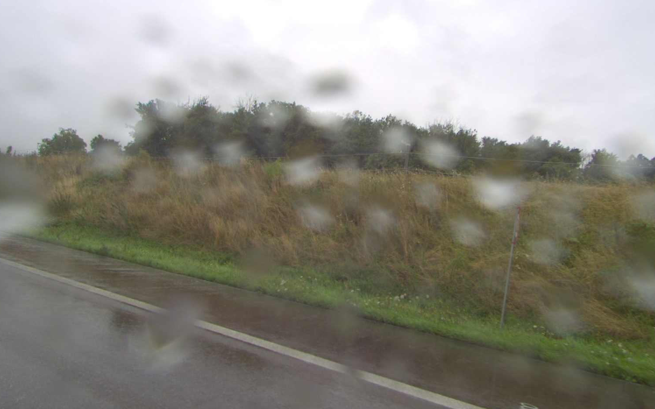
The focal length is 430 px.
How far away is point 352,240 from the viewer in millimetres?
14940

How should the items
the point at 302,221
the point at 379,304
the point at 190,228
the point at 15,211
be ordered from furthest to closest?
the point at 15,211, the point at 190,228, the point at 302,221, the point at 379,304

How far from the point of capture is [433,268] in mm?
12366

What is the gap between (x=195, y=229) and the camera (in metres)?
17.7

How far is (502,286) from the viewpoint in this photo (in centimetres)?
1127

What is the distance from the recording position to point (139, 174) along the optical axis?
26.6 metres

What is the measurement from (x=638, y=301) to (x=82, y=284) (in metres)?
12.0

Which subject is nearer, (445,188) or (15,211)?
(445,188)

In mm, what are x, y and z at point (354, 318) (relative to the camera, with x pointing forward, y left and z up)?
(9133, -575, -2356)

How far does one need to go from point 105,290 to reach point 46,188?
23.5 m

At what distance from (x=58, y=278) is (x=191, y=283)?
8.93ft

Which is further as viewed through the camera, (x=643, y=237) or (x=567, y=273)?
(x=643, y=237)

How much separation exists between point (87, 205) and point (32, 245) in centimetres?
988

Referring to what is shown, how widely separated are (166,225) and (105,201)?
7543 mm

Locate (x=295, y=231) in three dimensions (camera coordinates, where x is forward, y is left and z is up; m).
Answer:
(16.07, 1.18, -0.99)

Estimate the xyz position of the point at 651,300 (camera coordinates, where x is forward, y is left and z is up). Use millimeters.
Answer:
(9987, -7652, -2180)

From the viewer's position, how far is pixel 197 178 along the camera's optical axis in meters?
22.5

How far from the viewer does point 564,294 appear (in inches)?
415

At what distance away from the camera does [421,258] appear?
12600 millimetres

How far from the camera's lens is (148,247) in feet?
56.4

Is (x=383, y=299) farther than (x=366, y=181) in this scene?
No

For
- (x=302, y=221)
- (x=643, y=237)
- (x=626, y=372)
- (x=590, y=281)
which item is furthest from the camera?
(x=302, y=221)

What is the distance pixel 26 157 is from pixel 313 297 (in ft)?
120
